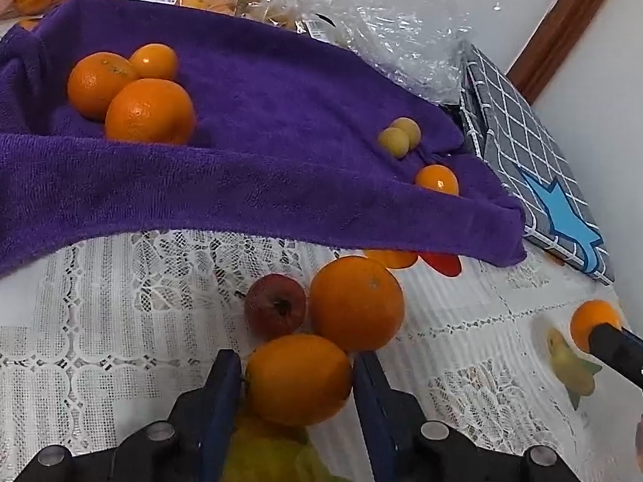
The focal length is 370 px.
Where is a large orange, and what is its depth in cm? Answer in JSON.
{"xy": [357, 303], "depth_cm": 13.7}
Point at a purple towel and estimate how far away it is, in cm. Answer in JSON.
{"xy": [242, 160], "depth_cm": 14.3}
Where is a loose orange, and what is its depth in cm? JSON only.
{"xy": [299, 379], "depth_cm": 11.0}
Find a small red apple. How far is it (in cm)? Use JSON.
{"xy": [275, 306], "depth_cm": 13.1}
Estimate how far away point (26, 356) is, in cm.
9.7
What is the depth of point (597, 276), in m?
0.337
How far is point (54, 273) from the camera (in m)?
0.120
